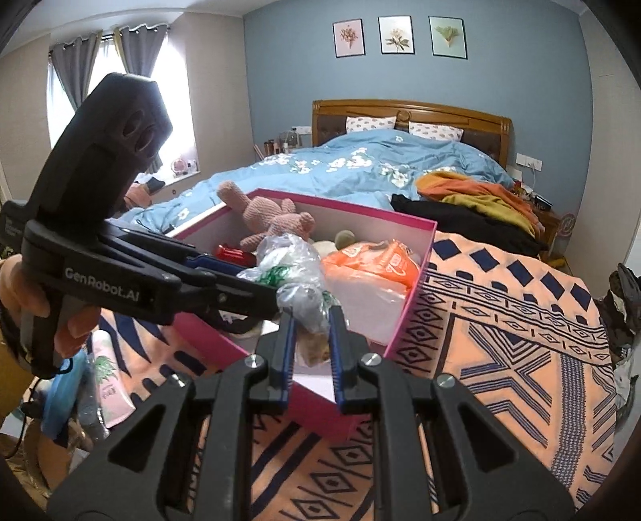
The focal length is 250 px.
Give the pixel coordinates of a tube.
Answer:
[108,377]

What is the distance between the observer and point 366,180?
1040 millimetres

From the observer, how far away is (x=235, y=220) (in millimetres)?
377

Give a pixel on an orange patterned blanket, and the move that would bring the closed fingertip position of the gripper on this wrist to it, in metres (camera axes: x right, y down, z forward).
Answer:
[501, 321], offset (0.259, 0.059, 0.122)

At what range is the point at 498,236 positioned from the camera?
54.6 cm

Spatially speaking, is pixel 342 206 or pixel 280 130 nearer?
pixel 342 206

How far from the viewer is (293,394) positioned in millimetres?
136

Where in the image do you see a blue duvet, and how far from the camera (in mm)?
(361, 168), 1130 mm

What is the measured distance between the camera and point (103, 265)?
0.06 meters

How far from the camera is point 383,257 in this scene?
8.68 inches

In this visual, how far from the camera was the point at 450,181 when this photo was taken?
80.0cm

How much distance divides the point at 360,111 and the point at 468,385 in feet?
7.09

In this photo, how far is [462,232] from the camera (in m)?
0.60

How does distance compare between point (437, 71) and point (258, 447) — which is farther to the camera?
point (437, 71)

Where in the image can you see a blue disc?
(56, 405)

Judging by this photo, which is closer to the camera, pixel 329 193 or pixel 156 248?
pixel 156 248

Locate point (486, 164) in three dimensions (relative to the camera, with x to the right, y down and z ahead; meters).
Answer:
(1.044, -0.509, 1.118)

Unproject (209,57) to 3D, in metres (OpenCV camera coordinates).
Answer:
(-1.090, -2.080, 1.877)

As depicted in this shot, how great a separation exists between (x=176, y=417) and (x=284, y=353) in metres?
0.04

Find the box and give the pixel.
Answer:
[417, 256]

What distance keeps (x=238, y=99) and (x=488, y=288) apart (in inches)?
117.49
